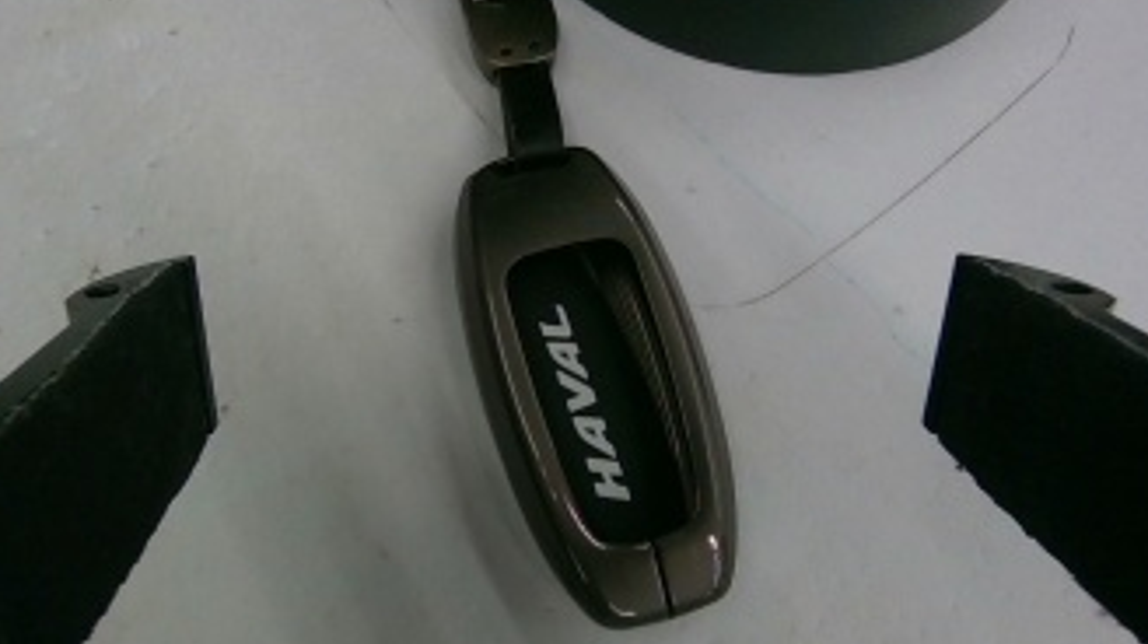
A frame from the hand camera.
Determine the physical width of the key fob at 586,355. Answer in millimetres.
39 millimetres
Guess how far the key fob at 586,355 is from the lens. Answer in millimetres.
138 millimetres
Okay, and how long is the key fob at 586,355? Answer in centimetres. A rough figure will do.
9 centimetres
